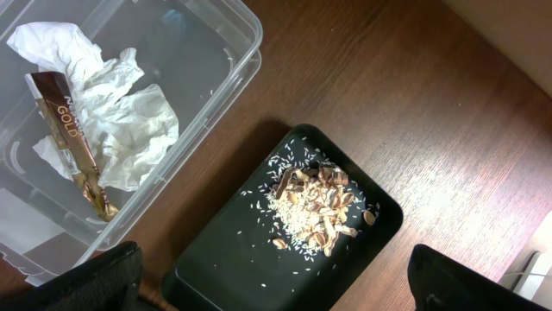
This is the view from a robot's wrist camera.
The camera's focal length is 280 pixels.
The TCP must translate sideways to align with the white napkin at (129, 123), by 6.7 inches to the left.
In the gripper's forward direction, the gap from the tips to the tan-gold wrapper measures 8.1 inches.
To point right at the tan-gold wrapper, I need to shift 8.9 inches to the left and 0.7 inches up.
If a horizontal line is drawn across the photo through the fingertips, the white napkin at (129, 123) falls above it.
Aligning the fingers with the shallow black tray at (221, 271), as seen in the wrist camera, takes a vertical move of 8.7 inches down.
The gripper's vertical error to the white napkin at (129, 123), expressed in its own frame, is 1.2 inches down.
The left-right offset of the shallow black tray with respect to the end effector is 2.8 inches to the left.
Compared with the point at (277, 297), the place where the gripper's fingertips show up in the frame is higher.
